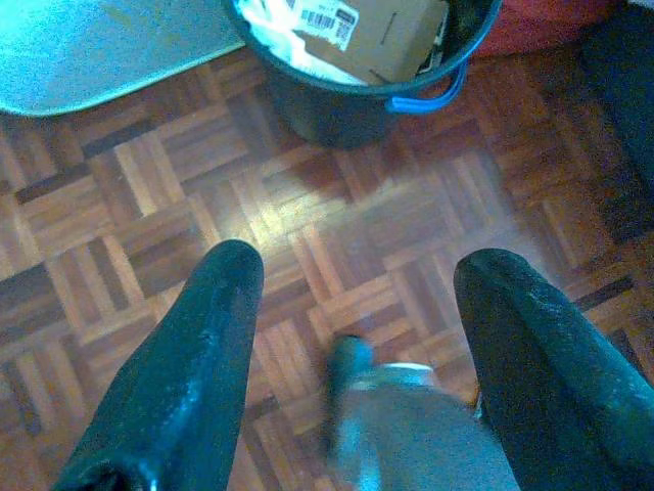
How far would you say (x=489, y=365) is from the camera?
86 millimetres

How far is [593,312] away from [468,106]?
1.275ft

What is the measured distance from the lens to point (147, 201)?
0.663 metres

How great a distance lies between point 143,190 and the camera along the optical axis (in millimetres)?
664

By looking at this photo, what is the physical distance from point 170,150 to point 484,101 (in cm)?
51.6

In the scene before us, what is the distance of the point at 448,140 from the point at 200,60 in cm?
41.8

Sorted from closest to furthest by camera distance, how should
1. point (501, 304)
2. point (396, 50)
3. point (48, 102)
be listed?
1. point (501, 304)
2. point (396, 50)
3. point (48, 102)

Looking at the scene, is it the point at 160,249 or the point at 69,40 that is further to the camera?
the point at 160,249

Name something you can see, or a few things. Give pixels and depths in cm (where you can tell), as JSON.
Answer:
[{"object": "cardboard box", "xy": [368, 31], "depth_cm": 51.5}, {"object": "black bin", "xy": [346, 98]}]

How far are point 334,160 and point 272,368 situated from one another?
1.138 feet

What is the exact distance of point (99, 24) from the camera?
509 millimetres

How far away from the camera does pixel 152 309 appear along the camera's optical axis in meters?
0.658

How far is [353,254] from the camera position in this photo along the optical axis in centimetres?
66.5

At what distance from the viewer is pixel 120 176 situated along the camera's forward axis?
2.177ft

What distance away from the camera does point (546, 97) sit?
669 millimetres

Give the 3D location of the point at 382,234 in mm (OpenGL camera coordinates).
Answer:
(86, 17, -665)

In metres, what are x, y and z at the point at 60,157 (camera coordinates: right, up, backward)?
(-0.432, 0.143, -0.663)

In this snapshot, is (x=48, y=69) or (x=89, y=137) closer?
(x=48, y=69)
